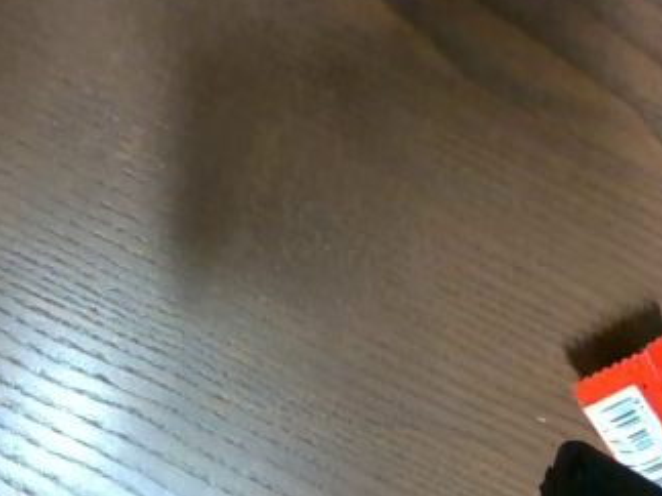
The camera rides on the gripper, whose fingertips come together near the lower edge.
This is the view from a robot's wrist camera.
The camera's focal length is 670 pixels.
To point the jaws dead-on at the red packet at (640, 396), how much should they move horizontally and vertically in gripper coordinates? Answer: 4.3 in right, 2.0 in down
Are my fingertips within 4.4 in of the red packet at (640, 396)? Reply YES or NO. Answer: NO
